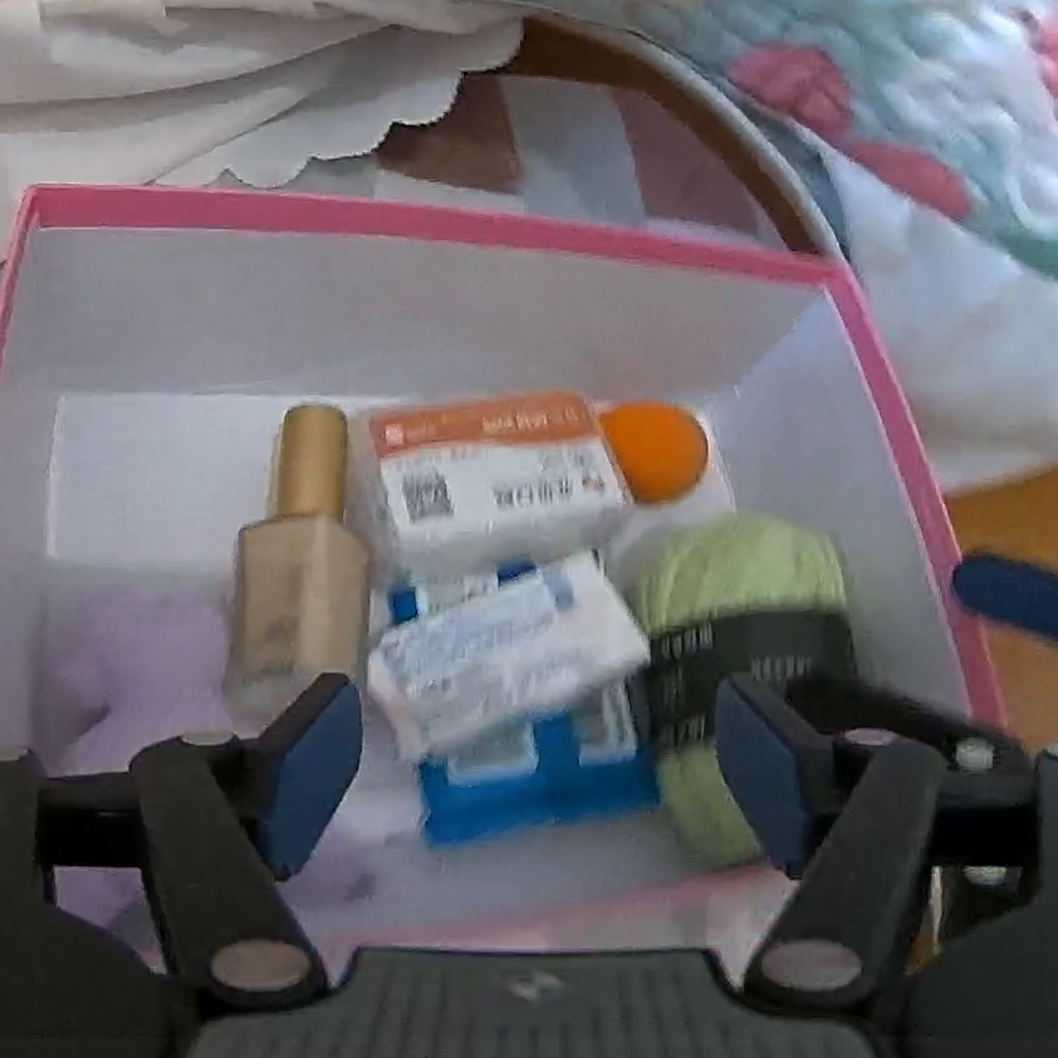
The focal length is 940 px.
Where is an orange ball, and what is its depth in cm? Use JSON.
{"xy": [656, 440], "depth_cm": 35.3}
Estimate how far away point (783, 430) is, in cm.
36.6
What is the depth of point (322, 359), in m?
0.33
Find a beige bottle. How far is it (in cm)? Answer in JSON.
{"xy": [300, 569], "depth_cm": 27.6}
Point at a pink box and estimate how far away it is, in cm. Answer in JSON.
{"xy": [160, 321], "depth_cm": 28.9}
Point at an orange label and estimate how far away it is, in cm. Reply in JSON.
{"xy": [544, 417], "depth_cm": 32.6}
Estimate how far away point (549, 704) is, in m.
0.29
